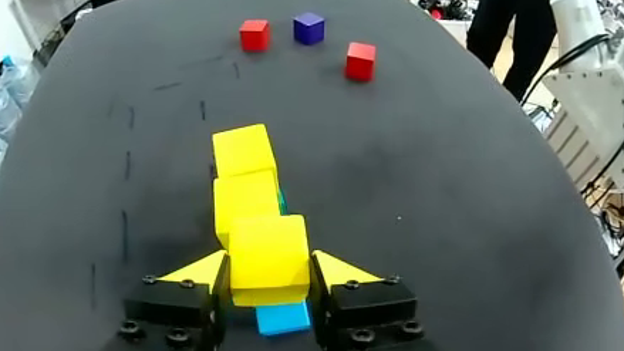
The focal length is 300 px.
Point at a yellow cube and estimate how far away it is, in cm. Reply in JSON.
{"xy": [242, 195], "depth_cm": 14.2}
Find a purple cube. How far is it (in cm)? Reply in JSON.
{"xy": [307, 24], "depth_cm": 35.8}
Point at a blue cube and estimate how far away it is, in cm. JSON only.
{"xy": [276, 320], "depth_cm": 15.1}
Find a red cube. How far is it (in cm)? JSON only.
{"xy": [361, 56], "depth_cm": 30.7}
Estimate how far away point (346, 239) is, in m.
0.211
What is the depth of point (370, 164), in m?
0.252
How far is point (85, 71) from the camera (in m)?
0.399
